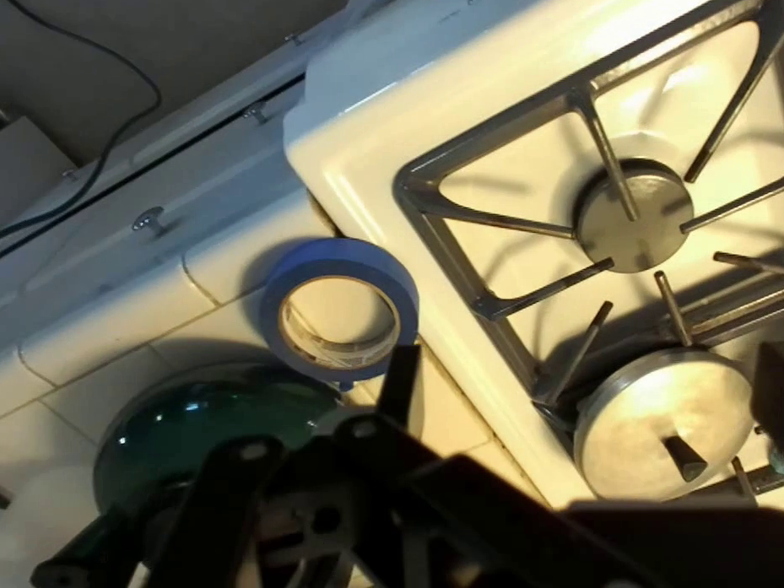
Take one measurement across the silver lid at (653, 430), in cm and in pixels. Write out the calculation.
Physical size ≈ 14.9 cm
Edge pixels: (581, 473), (746, 377)
Apparent size = √((746 - 581)² + (473 - 377)²) = 191 px
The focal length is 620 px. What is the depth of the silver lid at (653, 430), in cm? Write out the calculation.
Depth = focal length × physical size / apparent size = 620 × 14.9 / 191 = 48.4 cm
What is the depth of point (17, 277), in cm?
74.2
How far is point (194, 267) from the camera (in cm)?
42.4
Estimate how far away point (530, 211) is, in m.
0.434
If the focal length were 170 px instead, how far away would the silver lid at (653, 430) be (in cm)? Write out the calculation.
Depth = focal length × physical size / apparent size = 170 × 14.9 / 191 = 13.3 cm
